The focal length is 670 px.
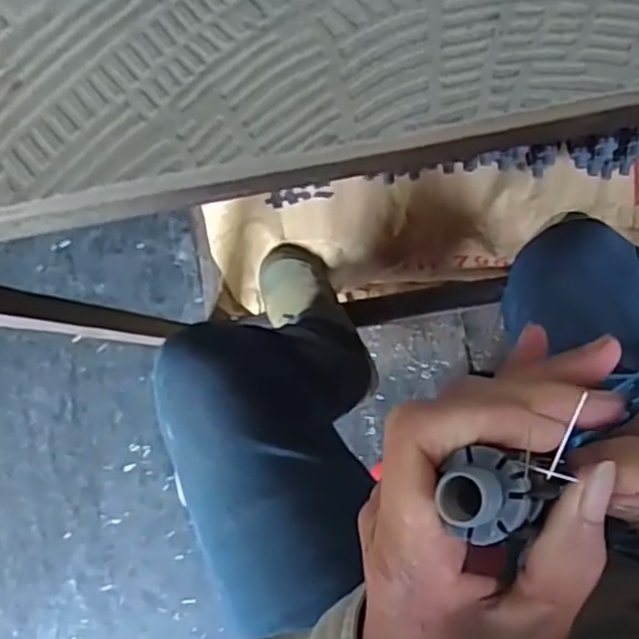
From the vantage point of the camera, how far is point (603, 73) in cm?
25.9

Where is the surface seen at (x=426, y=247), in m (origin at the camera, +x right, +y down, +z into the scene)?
(0.149, -0.088, 0.882)

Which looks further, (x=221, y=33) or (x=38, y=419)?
(x=38, y=419)

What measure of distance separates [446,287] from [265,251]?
0.269 meters

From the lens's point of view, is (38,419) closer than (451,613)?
No

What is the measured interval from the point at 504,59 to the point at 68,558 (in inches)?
43.39

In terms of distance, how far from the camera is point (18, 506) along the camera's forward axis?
1168mm

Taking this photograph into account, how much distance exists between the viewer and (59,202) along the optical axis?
12.64 inches

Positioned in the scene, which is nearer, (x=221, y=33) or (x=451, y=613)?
(x=451, y=613)

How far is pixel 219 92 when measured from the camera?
0.303 meters

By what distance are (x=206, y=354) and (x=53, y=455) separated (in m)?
0.735

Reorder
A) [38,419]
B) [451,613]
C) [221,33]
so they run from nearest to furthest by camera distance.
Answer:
[451,613]
[221,33]
[38,419]

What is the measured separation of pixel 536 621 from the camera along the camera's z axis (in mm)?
168

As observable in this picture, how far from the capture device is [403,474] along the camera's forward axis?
0.165 metres

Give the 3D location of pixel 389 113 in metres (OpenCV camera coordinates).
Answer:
(0.032, -0.080, 0.282)

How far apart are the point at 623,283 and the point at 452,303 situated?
1.838ft

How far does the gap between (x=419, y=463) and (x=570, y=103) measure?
17.2 cm

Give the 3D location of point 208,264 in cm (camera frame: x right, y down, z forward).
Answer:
(-13.4, -6.5, 99.3)

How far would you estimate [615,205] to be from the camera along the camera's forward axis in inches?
31.58

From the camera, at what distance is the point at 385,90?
0.930 feet

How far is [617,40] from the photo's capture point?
0.851 ft

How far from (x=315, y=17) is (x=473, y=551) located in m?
0.221

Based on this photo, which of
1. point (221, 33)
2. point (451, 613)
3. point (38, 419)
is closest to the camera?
point (451, 613)
